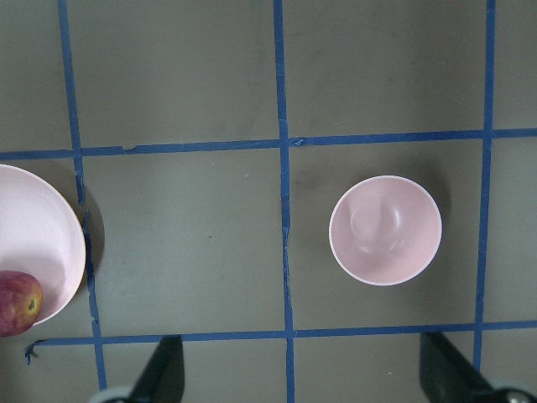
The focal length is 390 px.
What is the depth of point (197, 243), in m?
0.47
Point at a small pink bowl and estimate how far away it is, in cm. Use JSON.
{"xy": [384, 232], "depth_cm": 45.9}
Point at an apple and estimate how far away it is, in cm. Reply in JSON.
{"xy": [21, 293], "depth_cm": 42.1}
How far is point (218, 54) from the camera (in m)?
0.43
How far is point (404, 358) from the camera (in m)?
0.49
